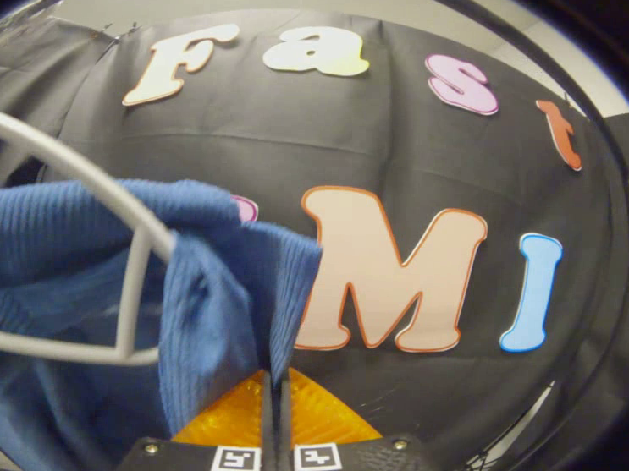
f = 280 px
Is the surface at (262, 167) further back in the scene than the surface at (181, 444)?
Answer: yes
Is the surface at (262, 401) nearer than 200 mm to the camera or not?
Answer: yes
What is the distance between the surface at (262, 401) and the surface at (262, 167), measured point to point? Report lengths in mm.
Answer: 421
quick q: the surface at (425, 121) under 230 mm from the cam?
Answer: no
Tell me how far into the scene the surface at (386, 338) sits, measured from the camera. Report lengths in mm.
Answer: 424
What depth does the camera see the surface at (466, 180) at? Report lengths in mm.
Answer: 466
